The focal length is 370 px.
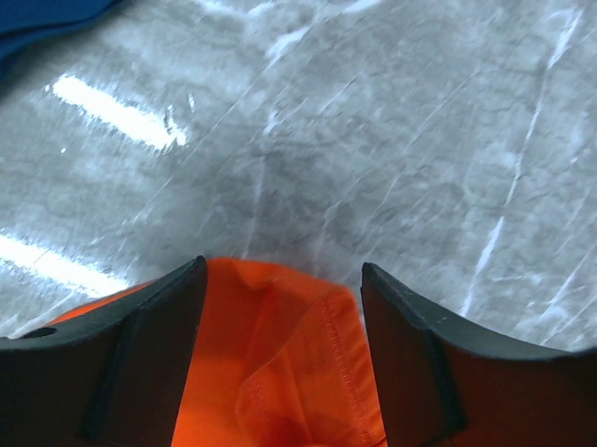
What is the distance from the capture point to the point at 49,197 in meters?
0.14

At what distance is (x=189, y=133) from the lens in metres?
0.15

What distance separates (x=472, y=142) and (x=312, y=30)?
0.308ft

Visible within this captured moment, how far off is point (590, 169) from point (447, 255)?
0.324 ft

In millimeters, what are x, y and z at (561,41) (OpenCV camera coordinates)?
(133, -93, 182)

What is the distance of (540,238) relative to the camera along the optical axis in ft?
0.65

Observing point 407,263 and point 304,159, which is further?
point 407,263

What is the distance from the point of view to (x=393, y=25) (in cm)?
16.0

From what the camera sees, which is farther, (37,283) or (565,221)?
(565,221)

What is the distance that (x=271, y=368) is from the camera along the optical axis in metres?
0.16

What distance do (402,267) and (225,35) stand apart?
131 mm

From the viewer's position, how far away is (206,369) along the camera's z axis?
15.8 centimetres

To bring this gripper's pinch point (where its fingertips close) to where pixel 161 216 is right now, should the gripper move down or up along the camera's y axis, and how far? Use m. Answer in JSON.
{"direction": "up", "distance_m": 0.022}

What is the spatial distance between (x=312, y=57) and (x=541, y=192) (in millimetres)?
141

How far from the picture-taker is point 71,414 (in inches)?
2.52

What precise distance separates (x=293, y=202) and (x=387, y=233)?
4.9 cm

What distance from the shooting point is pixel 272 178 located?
0.16 metres

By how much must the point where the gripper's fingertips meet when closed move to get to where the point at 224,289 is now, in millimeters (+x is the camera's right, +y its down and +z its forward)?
(-25, 9, 6)

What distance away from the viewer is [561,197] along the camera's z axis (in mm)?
198

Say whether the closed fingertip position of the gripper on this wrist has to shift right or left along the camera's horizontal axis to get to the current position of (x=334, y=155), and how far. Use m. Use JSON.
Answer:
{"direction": "right", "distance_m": 0.023}

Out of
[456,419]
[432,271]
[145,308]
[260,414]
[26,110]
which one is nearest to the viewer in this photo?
[456,419]

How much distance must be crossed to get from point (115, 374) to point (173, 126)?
9.9cm

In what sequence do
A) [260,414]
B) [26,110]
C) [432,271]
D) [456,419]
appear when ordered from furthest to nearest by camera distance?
[432,271], [260,414], [26,110], [456,419]

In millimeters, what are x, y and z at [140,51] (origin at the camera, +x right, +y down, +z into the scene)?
(-60, -66, 137)

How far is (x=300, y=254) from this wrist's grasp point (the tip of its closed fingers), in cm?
1.9

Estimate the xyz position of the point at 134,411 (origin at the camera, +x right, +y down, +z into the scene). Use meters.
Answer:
(-0.038, 0.044, 0.086)

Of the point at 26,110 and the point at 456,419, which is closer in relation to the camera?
the point at 456,419
